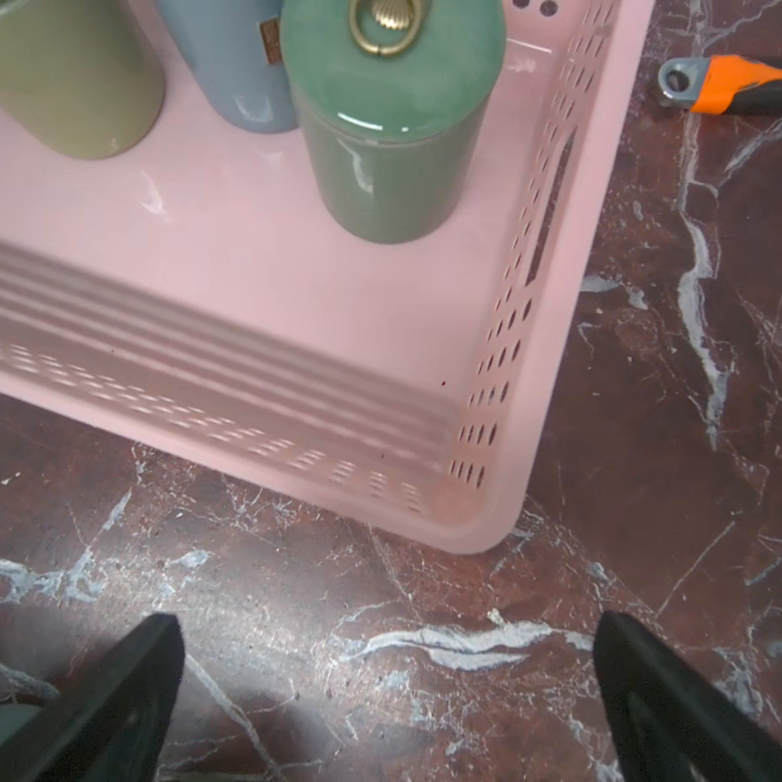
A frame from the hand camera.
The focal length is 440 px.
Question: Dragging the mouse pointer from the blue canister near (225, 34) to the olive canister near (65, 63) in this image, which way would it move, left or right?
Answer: left

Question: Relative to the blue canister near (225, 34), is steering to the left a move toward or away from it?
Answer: toward

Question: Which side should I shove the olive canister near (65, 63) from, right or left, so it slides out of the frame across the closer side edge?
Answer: right

